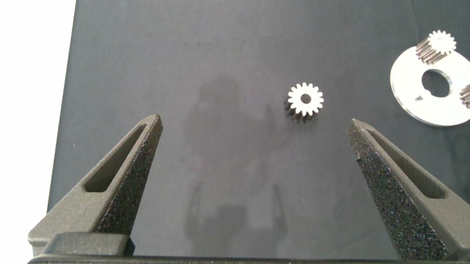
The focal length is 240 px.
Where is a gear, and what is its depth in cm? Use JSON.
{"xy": [302, 103], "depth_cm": 33.4}
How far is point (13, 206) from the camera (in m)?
0.32
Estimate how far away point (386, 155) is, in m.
0.10
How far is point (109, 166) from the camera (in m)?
0.09
